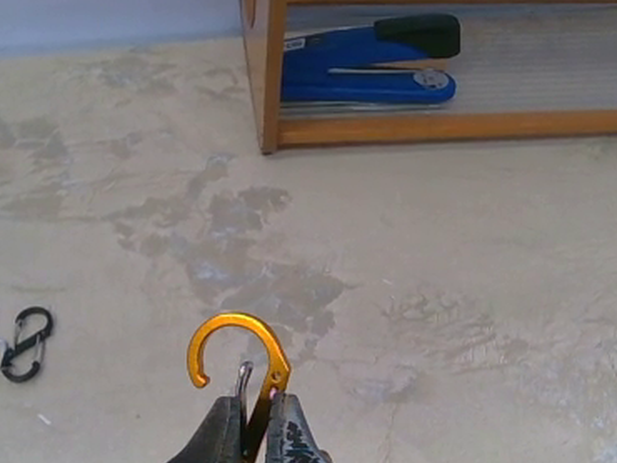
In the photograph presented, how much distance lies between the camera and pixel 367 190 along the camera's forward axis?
0.493 meters

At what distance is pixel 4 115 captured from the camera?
1.659 feet

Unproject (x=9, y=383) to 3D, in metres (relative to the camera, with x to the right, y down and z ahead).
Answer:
(-0.179, 0.091, 0.375)

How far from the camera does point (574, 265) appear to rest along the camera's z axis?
18.44 inches

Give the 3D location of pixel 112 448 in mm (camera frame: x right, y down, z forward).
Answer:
(-112, 124, 357)

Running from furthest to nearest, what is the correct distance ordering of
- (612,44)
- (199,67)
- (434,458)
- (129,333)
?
(612,44) > (199,67) > (129,333) > (434,458)

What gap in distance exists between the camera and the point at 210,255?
444mm

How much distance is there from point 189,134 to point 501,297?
26.3 cm

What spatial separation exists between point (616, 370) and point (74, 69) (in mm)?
470

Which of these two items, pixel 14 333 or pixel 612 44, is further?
pixel 612 44

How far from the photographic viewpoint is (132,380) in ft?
1.259

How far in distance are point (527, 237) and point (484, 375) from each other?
0.123m

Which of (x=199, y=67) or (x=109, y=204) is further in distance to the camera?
(x=199, y=67)

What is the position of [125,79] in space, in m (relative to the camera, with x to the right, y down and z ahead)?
(-0.150, -0.124, 0.542)

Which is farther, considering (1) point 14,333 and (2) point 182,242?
(2) point 182,242

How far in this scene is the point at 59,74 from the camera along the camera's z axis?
539mm

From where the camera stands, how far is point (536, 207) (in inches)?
19.63

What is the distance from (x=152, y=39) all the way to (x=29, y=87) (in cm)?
12.1

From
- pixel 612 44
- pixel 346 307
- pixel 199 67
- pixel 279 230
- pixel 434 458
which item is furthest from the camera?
pixel 612 44

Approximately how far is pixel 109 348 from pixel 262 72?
208 mm

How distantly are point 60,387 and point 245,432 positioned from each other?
0.296m

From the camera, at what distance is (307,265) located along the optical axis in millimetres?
447

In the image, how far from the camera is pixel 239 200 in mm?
476
